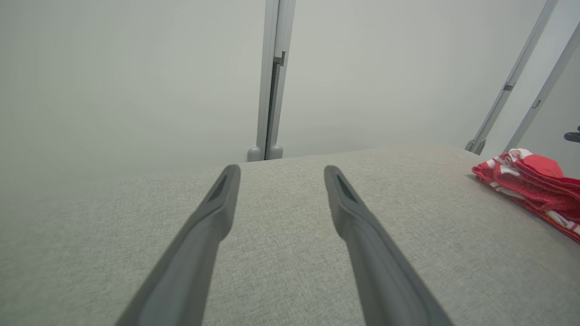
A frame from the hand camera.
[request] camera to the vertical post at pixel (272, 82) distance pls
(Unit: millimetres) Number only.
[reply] 592
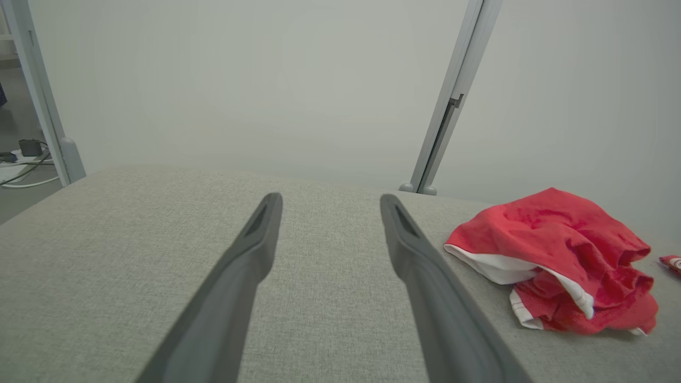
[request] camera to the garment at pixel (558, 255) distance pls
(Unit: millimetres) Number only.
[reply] 215
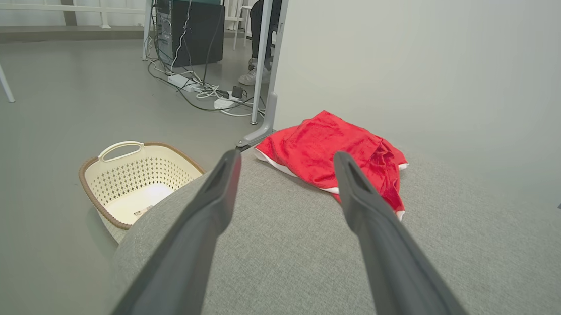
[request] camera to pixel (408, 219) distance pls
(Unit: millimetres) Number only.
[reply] 309
